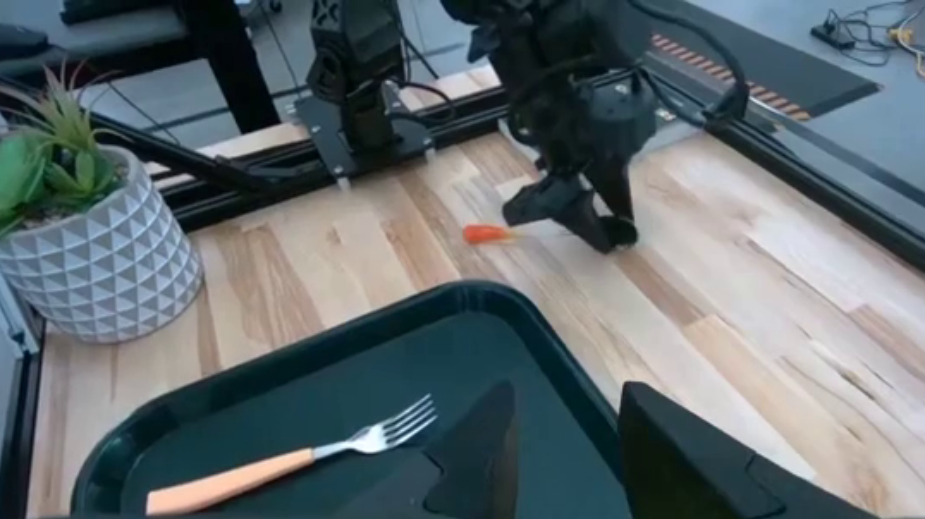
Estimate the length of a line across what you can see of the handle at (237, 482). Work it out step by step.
Actual size ≈ 11.4 cm
Endpoints: (147, 508), (314, 461)
Size in the image = sqrt((314 - 147)^2 + (508 - 461)^2) = 173 px
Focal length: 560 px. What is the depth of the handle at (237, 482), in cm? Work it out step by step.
Depth = focal length * actual size / size in the image = 560 * 11.4 / 173 = 36.9 cm
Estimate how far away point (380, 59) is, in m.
0.58
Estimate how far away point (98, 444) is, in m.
0.41
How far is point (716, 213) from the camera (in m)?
0.57
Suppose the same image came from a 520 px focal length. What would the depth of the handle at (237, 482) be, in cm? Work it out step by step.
Depth = focal length * actual size / size in the image = 520 * 11.4 / 173 = 34.3 cm
